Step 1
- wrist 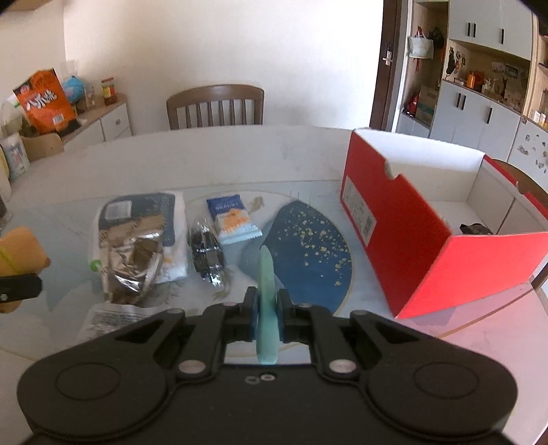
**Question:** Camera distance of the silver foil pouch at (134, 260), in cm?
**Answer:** Somewhere near 20.2 centimetres.

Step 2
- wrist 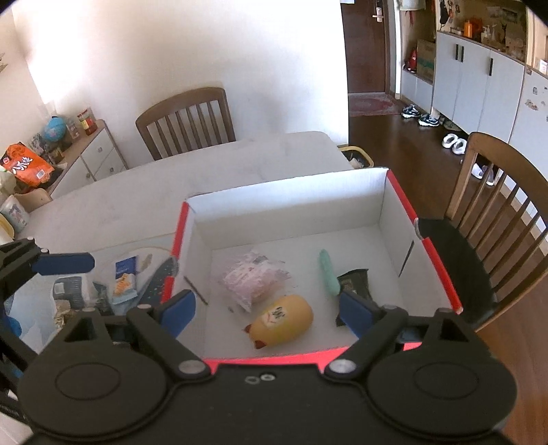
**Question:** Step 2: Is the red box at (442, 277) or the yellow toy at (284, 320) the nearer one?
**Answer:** The red box is closer to the camera.

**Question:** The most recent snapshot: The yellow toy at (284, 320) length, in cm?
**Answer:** It's 7.5 centimetres long.

